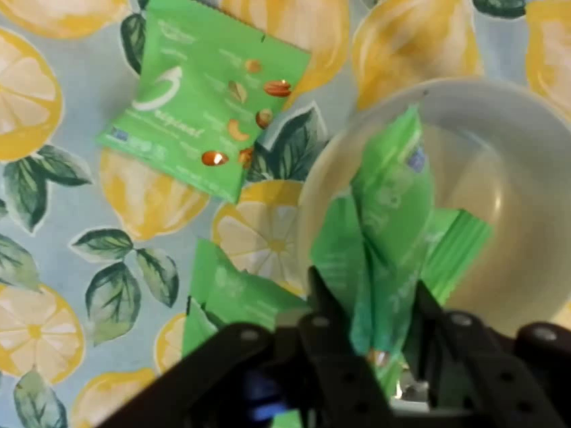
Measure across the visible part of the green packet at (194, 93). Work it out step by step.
True size ≈ 7.3 cm
Edge pixels: (142, 69), (266, 126)
Size in the image = √((266 − 142)² + (126 − 69)²) = 136 px
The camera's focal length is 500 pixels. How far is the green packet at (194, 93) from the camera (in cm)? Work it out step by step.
Distance = focal length × true size / size in the image = 500 × 7.3 / 136 = 26.8 cm
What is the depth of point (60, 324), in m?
0.330
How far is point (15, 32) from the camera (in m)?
0.269
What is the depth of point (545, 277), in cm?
25.9
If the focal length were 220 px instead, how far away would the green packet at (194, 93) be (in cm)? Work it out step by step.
Distance = focal length × true size / size in the image = 220 × 7.3 / 136 = 11.8 cm
